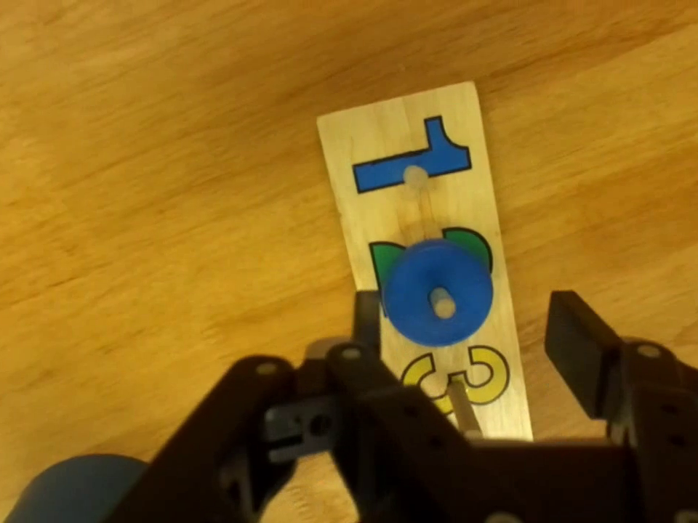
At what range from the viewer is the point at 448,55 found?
0.177m

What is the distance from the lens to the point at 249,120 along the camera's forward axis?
0.184 metres

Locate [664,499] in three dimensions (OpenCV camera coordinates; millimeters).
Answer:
(43, 32, 70)

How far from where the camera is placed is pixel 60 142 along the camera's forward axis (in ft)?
0.611

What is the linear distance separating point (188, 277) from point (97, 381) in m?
0.056

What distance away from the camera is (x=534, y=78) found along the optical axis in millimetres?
179

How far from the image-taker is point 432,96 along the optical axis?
178 mm

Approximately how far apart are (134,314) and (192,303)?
22mm

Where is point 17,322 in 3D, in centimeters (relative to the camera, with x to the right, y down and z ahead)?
(-12.2, 2.2, 20.3)

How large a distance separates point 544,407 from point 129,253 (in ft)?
0.558

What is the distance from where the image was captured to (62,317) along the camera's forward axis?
20.2 centimetres

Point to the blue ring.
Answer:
(411, 298)

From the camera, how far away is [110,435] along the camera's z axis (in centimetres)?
21.5

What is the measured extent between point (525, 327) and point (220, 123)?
13.4 cm

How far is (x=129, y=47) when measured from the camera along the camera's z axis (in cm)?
17.8

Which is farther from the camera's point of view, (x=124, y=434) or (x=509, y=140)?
(x=124, y=434)

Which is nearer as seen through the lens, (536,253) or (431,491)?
(431,491)

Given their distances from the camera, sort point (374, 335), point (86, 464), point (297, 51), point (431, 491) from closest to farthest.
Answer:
1. point (431, 491)
2. point (374, 335)
3. point (297, 51)
4. point (86, 464)
